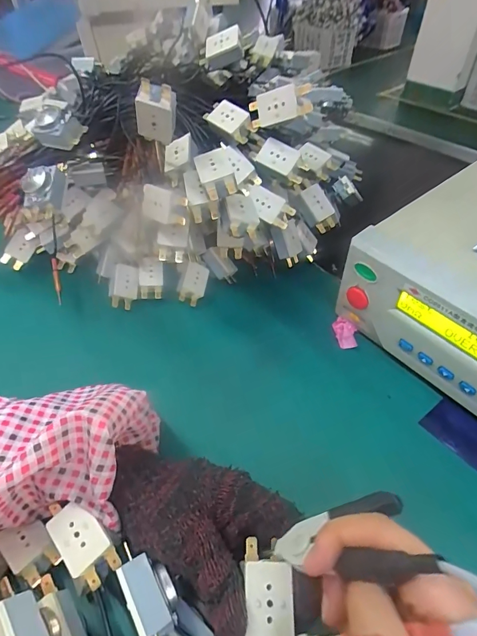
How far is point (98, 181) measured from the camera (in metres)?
0.450

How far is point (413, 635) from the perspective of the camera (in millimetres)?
159

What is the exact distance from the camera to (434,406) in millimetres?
354

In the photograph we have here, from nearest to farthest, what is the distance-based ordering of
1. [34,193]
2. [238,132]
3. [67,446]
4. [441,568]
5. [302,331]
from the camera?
1. [441,568]
2. [67,446]
3. [34,193]
4. [238,132]
5. [302,331]

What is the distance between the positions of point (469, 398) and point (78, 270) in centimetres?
44.6

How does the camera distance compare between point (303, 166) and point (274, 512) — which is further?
point (303, 166)

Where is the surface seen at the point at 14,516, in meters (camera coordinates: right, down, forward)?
(-0.145, 0.128, 0.245)

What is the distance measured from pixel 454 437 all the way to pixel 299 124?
0.377m

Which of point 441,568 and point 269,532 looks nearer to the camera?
point 441,568

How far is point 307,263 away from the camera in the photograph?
484mm

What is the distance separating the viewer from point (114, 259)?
1.444ft

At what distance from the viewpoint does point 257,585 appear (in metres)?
0.208

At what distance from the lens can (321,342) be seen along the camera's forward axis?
0.411 m

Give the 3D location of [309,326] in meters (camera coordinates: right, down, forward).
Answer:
(0.079, 0.010, 0.427)

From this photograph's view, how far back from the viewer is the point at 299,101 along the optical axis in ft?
1.132

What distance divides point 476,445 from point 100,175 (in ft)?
1.551

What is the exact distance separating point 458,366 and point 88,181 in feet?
1.429

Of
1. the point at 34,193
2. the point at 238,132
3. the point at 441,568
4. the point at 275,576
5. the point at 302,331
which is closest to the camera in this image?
the point at 441,568

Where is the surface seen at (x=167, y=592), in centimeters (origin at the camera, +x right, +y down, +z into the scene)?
(-4.0, 15.3, 21.2)

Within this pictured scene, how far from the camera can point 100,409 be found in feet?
0.792

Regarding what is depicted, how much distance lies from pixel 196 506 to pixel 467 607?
0.459ft

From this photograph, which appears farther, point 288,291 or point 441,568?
point 288,291

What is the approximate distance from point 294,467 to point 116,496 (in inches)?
7.62
